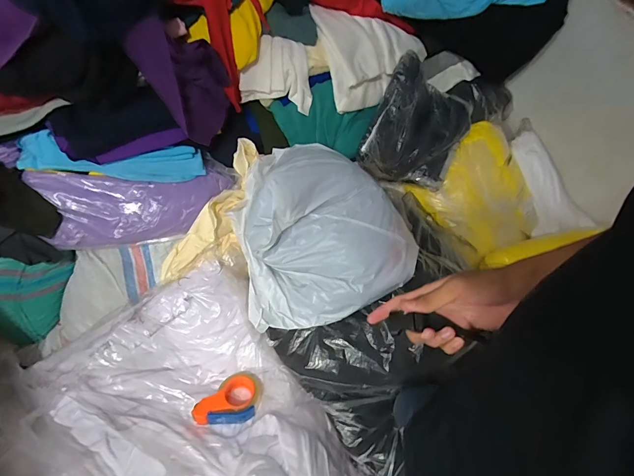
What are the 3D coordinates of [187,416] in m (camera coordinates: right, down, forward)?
(-0.327, 0.453, 0.860)

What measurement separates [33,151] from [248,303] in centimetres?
63.6

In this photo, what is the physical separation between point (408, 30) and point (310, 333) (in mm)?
913

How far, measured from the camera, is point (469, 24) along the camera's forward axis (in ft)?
3.124

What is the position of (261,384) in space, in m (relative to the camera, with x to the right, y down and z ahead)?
(-0.148, 0.393, 0.908)

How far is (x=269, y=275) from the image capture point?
37.65 inches

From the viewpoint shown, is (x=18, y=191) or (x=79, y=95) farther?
(x=18, y=191)

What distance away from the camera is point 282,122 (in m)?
0.980

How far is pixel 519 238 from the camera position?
44.86 inches

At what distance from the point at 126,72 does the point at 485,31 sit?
950 mm

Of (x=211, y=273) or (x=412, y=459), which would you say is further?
(x=211, y=273)

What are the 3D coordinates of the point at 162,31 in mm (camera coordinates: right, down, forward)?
(-302, -406, 665)

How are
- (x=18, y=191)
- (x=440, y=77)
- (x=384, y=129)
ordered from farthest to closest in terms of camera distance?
(x=440, y=77)
(x=384, y=129)
(x=18, y=191)

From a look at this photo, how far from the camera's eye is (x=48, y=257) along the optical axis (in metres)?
0.854

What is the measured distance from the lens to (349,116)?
1004mm

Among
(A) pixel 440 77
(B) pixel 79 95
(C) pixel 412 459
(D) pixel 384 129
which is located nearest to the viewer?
(C) pixel 412 459

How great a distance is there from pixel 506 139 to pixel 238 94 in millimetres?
918

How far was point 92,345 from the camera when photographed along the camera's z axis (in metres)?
0.901

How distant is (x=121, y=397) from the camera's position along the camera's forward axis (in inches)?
33.63

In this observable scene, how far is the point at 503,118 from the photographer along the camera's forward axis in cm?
118.3

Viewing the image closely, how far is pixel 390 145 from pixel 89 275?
3.195 ft

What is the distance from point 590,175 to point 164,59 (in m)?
1.298

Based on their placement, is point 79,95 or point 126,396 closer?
point 79,95
